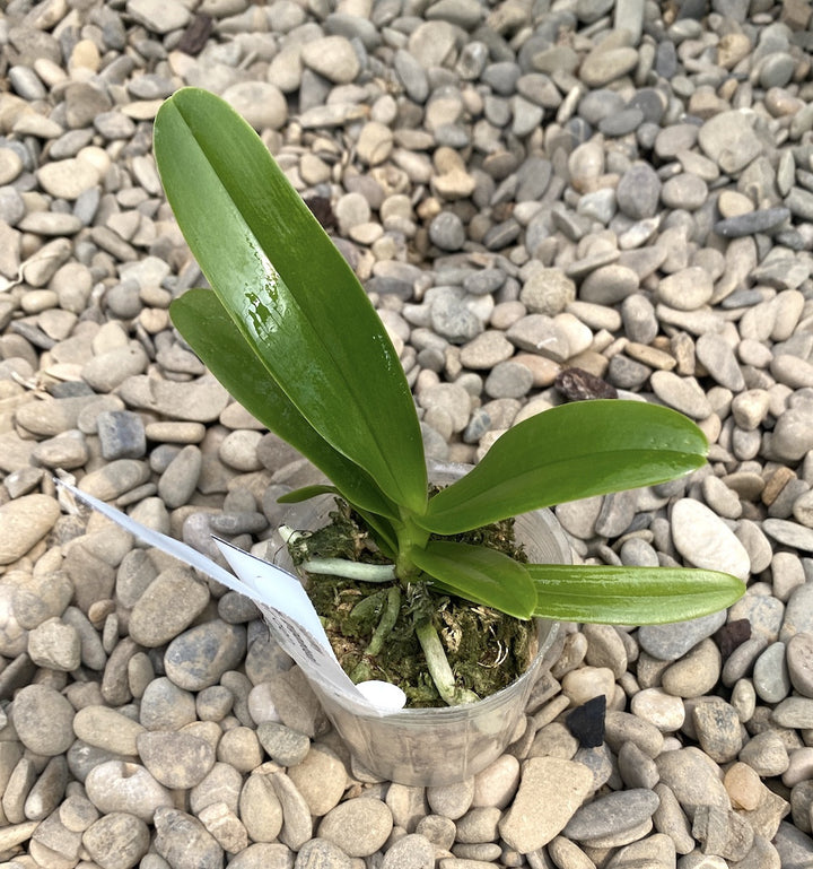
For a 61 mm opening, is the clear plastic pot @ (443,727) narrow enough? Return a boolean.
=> false
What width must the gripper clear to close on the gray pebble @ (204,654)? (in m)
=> 0.021 m
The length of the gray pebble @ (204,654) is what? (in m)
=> 0.032 m
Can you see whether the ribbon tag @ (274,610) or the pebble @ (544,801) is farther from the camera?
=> the pebble
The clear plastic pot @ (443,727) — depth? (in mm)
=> 414 mm
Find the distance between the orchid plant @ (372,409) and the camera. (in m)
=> 0.402 m
